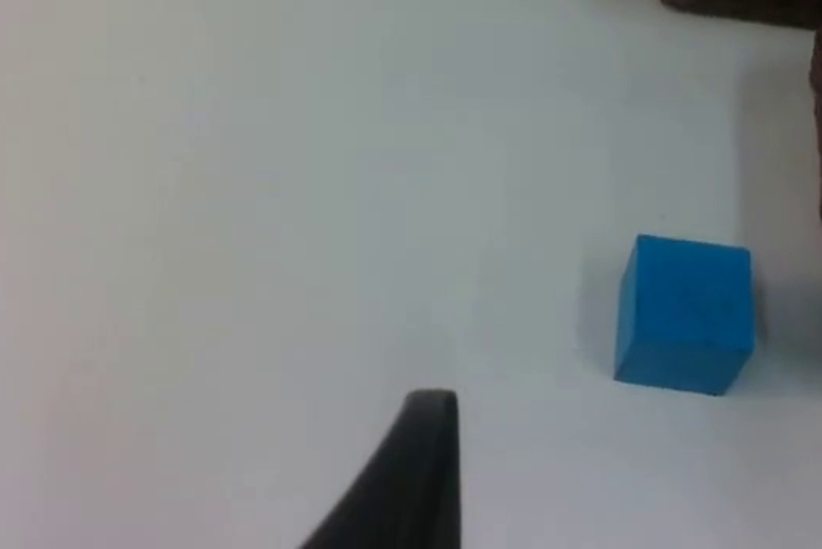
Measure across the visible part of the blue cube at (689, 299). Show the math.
Physical size: about 6.4 cm
Edge pixels: (677, 388), (697, 242)
Size in pixels = sqrt((697 - 677)^2 + (388 - 242)^2) = 147 px
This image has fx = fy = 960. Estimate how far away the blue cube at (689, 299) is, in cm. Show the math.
Depth = focal length * physical size / size in pixels = 960 * 6.4 / 147 = 41.8 cm
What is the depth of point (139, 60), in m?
0.511
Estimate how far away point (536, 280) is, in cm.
44.9
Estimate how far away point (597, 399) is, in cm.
41.8
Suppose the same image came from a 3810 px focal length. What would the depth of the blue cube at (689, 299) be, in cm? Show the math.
Depth = focal length * physical size / size in pixels = 3810 * 6.4 / 147 = 165.9 cm
